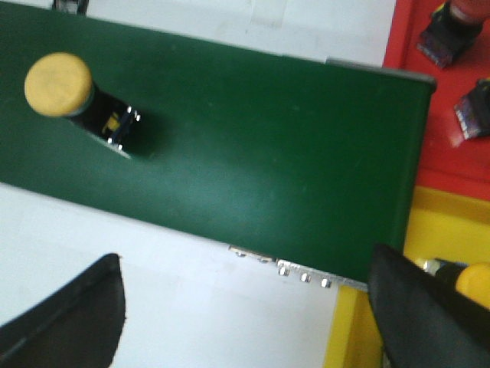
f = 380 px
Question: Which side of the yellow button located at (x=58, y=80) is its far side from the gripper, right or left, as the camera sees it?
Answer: left

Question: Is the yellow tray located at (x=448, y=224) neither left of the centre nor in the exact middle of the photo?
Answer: yes

